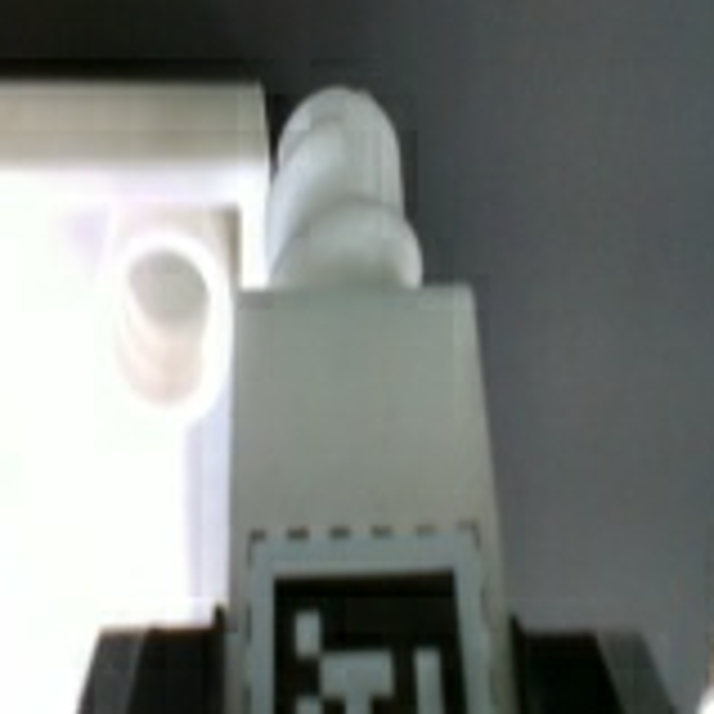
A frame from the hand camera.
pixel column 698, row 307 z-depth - 9.4 in
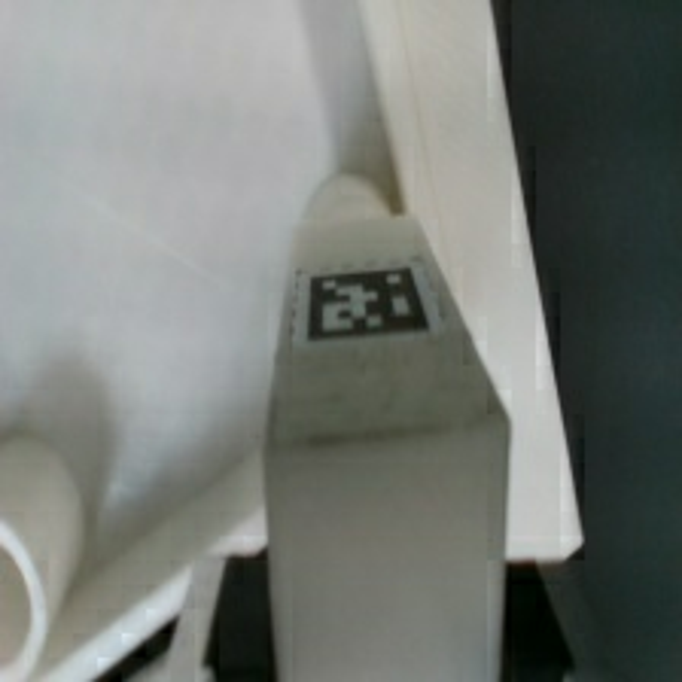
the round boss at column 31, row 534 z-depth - 5.7 in
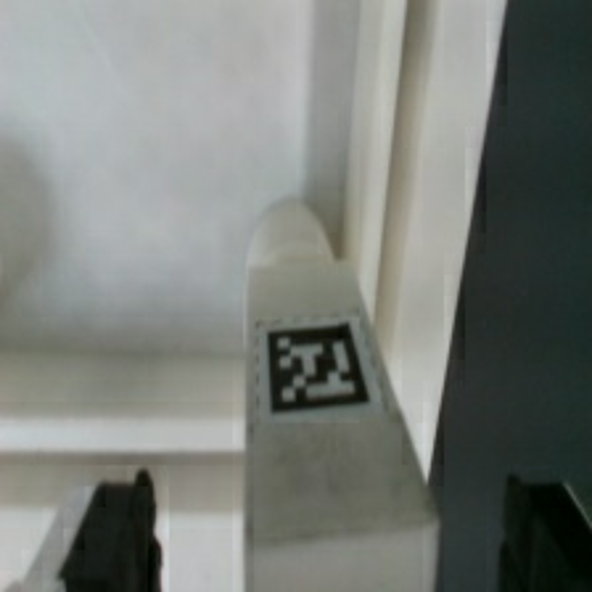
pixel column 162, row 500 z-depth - 5.7 in
